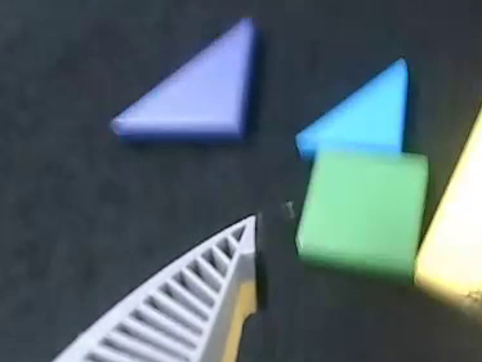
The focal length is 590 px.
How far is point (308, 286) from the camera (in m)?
0.179
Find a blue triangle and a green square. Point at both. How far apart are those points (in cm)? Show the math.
Blue triangle: at (199, 103), depth ≈ 20.8 cm
Green square: at (362, 211), depth ≈ 17.7 cm
Gap across the image ≈ 6.4 cm
Depth gap = 20.8 - 17.7 = 3.1 cm
Straight-line distance = sqrt(gap across the image^2 + depth gap^2) = sqrt(6.4^2 + 3.1^2) = 7.1 cm
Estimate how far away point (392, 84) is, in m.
0.200
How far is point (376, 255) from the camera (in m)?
0.171
